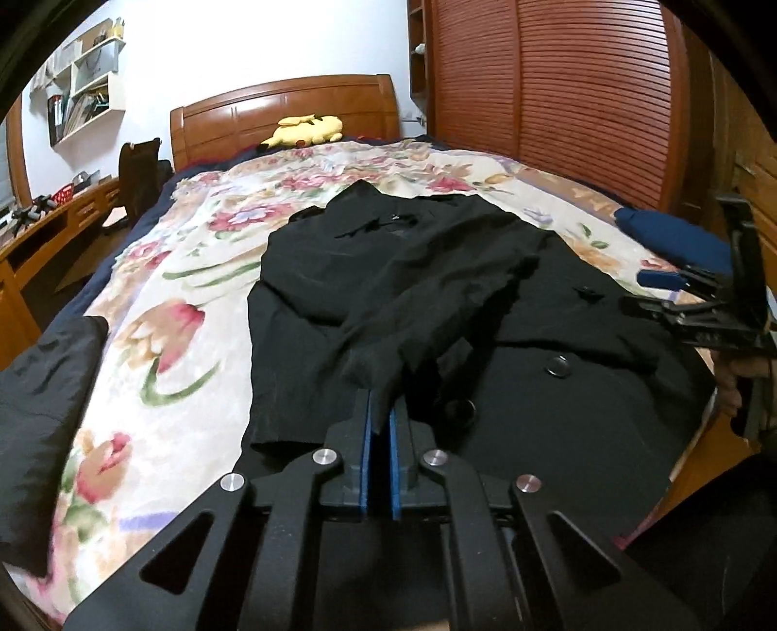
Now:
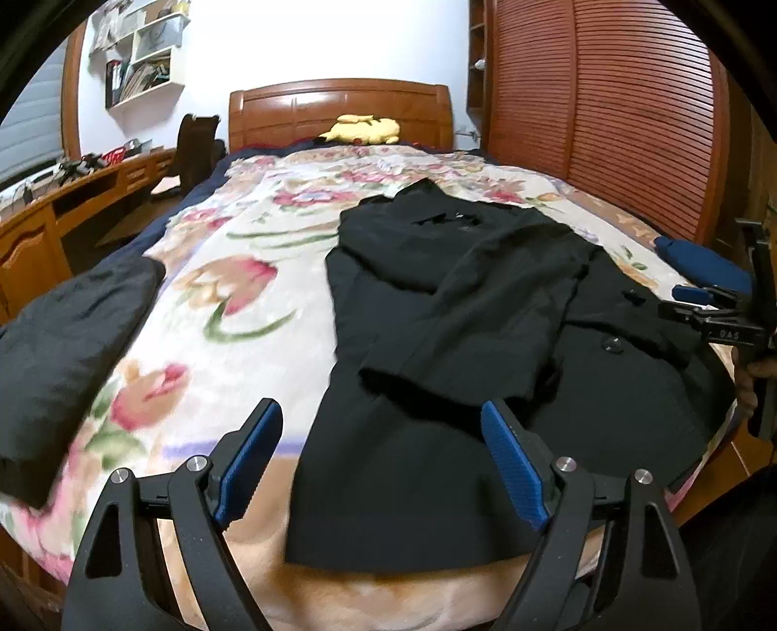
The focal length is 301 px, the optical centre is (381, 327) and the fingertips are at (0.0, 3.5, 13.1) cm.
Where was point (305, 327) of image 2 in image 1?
[226, 382]
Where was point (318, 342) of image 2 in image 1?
[236, 399]
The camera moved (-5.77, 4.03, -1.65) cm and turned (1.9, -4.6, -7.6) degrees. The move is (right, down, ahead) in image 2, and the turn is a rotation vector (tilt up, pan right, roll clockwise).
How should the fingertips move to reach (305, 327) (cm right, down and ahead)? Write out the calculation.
Match in image 1: (226, 382)
Lens distortion: too large to triangulate
Depth by eye ≈ 26.9 cm
Right of the camera = (x - centre x) * depth / focal length = (305 - 381) * 26.9 / 301 = -6.8 cm
Down from the camera = (y - centre y) * depth / focal length = (327 - 327) * 26.9 / 301 = 0.0 cm
From the fingertips = (right, down, depth) - fingertips = (-6.8, 0.0, 26.9) - (0.0, 3.5, 13.1) = (-6.8, -3.5, 13.8) cm
Between the fingers? no
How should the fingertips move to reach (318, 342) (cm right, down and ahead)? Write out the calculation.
Match in image 1: (236, 399)
Lens distortion: too large to triangulate
Depth by eye ≈ 25.3 cm
Right of the camera = (x - centre x) * depth / focal length = (318 - 381) * 25.3 / 301 = -5.3 cm
Down from the camera = (y - centre y) * depth / focal length = (342 - 327) * 25.3 / 301 = 1.3 cm
From the fingertips = (right, down, depth) - fingertips = (-5.3, 1.3, 25.3) - (0.0, 3.5, 13.1) = (-5.3, -2.2, 12.2) cm
Between the fingers? no
